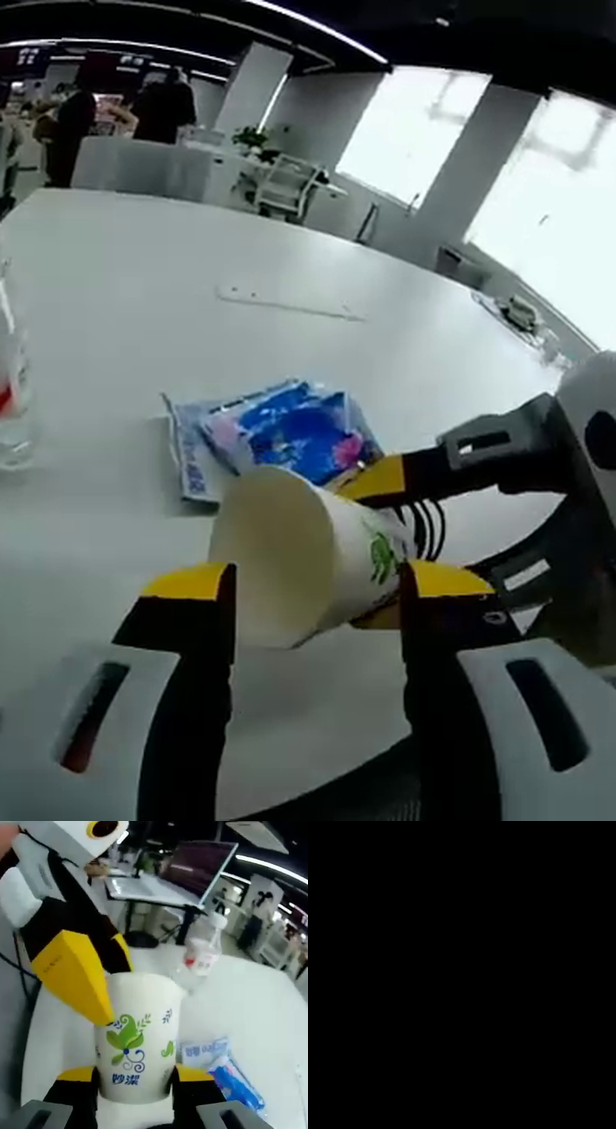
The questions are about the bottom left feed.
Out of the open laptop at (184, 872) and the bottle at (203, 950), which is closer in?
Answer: the bottle
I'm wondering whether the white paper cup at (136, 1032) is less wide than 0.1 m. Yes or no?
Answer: yes
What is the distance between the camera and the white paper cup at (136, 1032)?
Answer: about 9.0 cm
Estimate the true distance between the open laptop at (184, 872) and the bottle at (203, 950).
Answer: about 38.4 cm
